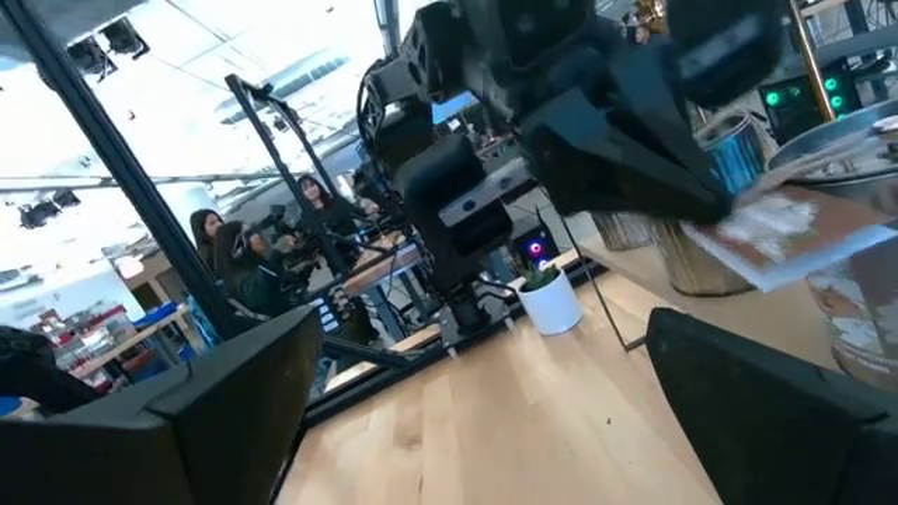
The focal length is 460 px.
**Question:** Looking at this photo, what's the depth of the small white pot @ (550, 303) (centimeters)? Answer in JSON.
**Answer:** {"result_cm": 64.2}

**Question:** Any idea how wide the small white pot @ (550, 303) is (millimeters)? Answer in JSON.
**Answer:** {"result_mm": 72}

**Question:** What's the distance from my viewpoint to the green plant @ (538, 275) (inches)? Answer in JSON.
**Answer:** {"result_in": 26.3}

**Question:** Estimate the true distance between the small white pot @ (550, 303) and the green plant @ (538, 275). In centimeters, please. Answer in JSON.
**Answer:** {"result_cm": 4.8}

